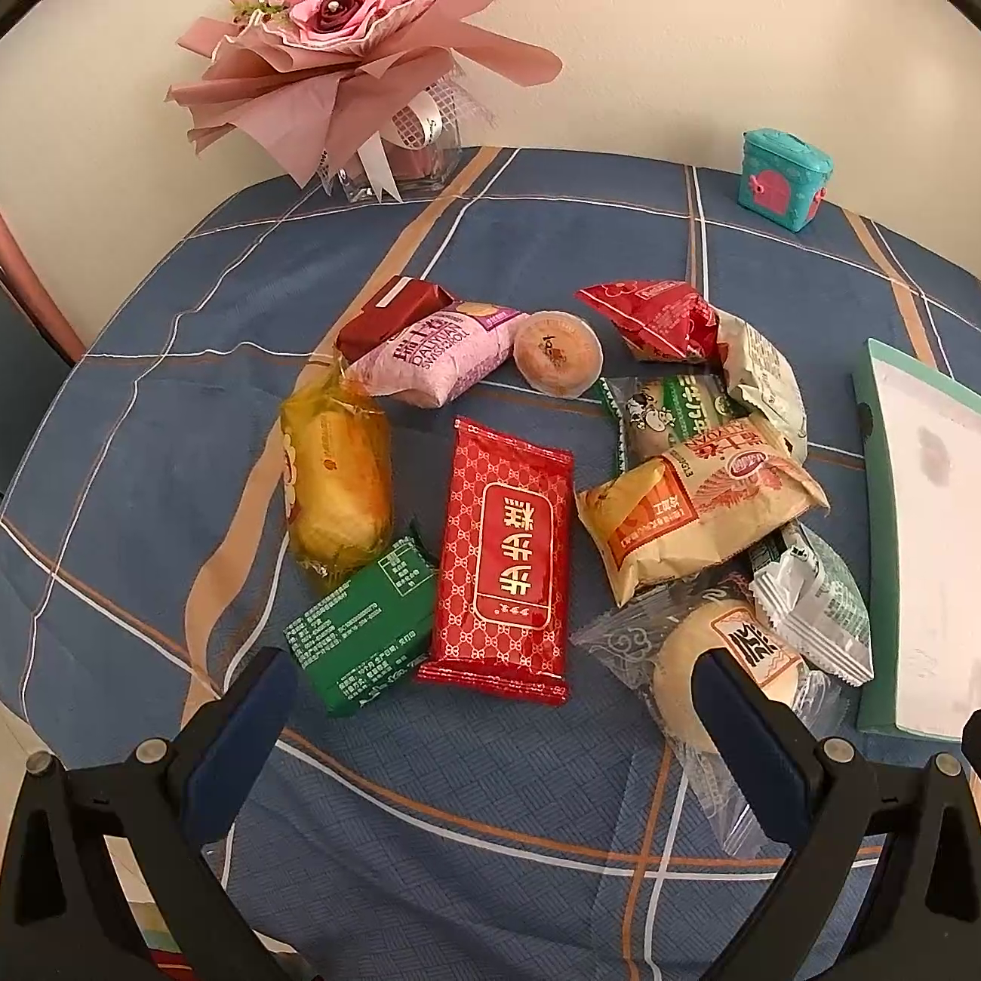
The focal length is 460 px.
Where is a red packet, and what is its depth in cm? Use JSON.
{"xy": [505, 557], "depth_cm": 22.6}
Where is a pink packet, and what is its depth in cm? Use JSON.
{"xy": [434, 359], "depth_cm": 26.0}
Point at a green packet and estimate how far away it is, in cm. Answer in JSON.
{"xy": [367, 635], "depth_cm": 21.4}
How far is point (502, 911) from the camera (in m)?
0.17
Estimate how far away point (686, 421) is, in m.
0.25
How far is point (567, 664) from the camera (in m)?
0.22
